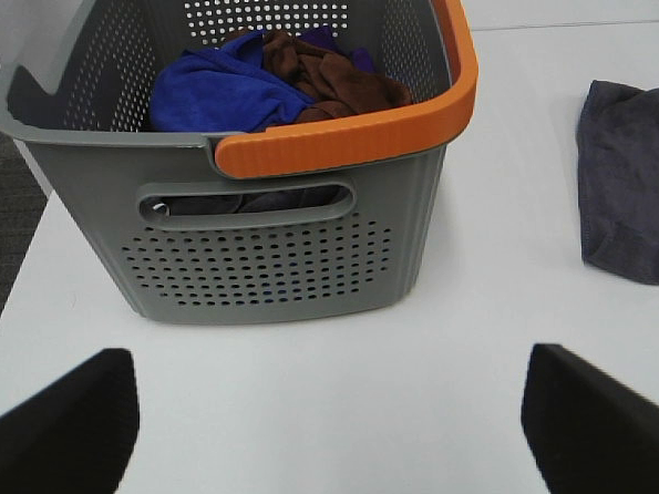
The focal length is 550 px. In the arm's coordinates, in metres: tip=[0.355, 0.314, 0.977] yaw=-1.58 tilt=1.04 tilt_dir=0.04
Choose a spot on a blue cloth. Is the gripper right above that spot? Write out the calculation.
Blue cloth: at (227, 94)
Going straight down, the gripper lands: below the picture
Offset right in the picture ≈ -0.098 m
Offset up in the picture ≈ 0.351 m
Picture right, in the arm's axes = (cos(yaw), sin(yaw)) = (cos(-1.58), sin(-1.58)) = (-0.009, -1.000)
Picture up, in the arm's axes = (-sin(yaw), cos(yaw)) = (1.000, -0.009)
Move = offset right × picture right + offset up × picture up = -0.098 × (-0.009, -1.000) + 0.351 × (1.000, -0.009) = (0.352, 0.095) m
Goal = tip + move = (0.355, 0.314) + (0.352, 0.095) = (0.707, 0.409) m
Distance to move = √(0.352² + 0.095²) = 0.365 m
Lined up (within 0.02 m)? 0.365 ≥ 0.02, so no
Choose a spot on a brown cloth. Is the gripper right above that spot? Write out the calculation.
Brown cloth: at (332, 78)
Going straight down, the gripper lands: below the picture
Offset right in the picture ≈ -0.005 m
Offset up in the picture ≈ 0.355 m
Picture right, in the arm's axes = (cos(yaw), sin(yaw)) = (cos(-1.58), sin(-1.58)) = (-0.009, -1.000)
Picture up, in the arm's axes = (-sin(yaw), cos(yaw)) = (1.000, -0.009)
Move = offset right × picture right + offset up × picture up = -0.005 × (-0.009, -1.000) + 0.355 × (1.000, -0.009) = (0.355, 0.002) m
Goal = tip + move = (0.355, 0.314) + (0.355, 0.002) = (0.710, 0.316) m
Distance to move = √(0.355² + 0.002²) = 0.355 m
Lined up (within 0.02 m)? 0.355 ≥ 0.02, so no
